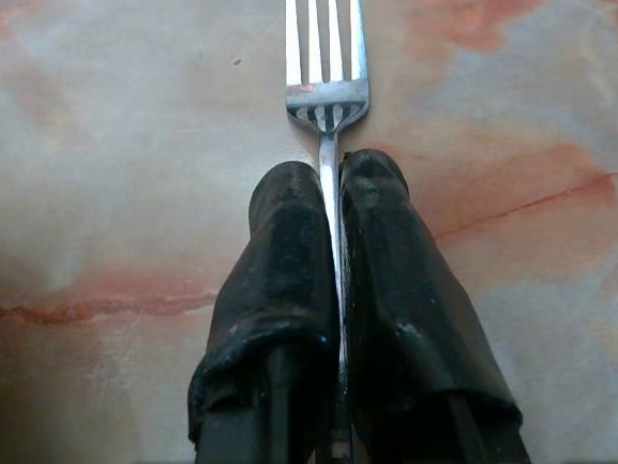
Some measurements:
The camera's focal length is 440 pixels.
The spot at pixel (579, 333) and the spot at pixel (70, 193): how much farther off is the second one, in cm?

2.1 cm

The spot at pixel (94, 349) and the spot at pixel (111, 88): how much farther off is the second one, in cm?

3.7 cm

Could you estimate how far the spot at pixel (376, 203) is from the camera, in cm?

8.9 cm

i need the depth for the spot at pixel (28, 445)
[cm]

8.5 cm

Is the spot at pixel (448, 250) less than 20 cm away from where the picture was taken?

Yes

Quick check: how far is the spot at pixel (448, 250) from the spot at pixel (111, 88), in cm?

10.7 cm

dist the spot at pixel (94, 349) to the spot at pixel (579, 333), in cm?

10.2 cm

